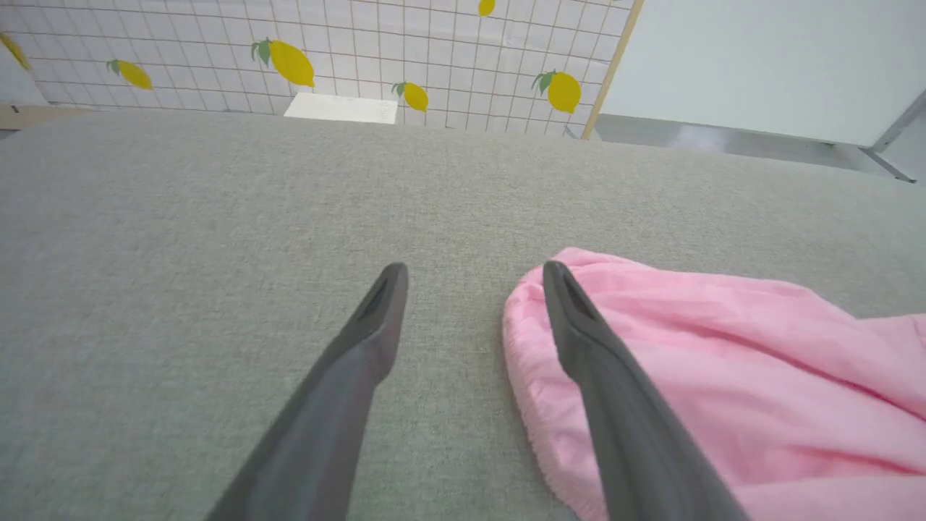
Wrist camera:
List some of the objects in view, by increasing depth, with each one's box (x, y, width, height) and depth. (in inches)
white board: [284, 92, 114, 32], 29.1 in
lemon print tablecloth: [0, 0, 632, 137], 29.4 in
white board: [601, 0, 325, 146], 37.1 in

